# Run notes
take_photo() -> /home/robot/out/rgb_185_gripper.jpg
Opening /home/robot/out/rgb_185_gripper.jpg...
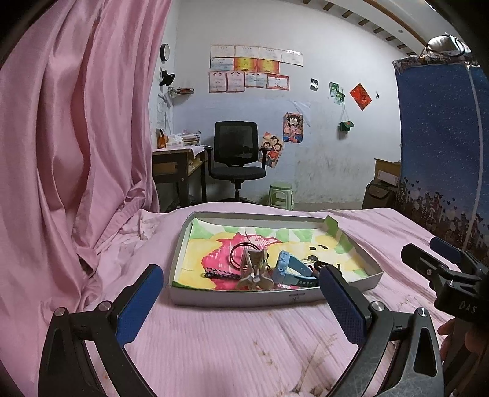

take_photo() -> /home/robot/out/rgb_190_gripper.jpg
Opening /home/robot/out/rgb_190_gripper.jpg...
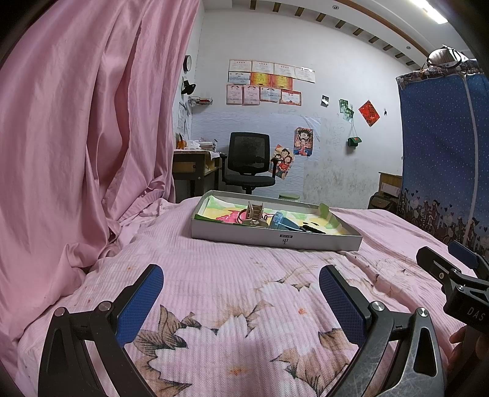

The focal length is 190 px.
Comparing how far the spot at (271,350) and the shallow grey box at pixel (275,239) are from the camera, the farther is the shallow grey box at pixel (275,239).
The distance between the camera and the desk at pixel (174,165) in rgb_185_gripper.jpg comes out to 0.95 m.
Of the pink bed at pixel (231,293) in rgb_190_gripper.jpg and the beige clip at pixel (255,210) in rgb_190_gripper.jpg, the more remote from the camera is the beige clip.
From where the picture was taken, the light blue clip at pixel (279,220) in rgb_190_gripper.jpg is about 0.35 m away.
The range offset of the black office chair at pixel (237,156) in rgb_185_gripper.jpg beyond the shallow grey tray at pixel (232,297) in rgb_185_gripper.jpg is 1.66 m.
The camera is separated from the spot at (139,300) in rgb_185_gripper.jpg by 0.08 m.
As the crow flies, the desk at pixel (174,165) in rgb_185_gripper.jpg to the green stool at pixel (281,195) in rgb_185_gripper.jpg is 1.33 m.
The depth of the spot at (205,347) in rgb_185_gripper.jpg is 0.16 m.
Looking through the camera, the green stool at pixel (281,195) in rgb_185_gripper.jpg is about 2.01 m away.
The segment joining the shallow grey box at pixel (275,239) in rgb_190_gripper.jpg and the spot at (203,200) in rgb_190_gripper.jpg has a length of 0.22 m.
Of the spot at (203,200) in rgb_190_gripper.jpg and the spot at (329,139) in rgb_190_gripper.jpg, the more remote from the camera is the spot at (329,139) in rgb_190_gripper.jpg.
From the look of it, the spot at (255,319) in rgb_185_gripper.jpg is 0.20 m from the camera.
